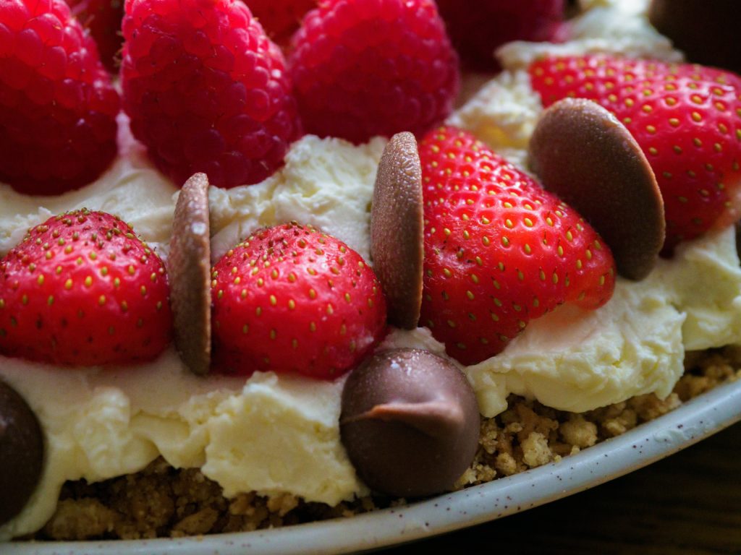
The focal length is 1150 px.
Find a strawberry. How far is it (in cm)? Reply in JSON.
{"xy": [499, 249], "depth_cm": 14.4}
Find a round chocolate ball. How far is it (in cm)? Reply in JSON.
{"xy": [409, 423], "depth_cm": 13.1}
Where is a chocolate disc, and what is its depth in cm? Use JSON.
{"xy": [191, 275], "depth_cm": 13.3}
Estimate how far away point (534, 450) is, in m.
0.146
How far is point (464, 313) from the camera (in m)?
0.145
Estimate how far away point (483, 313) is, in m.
0.144
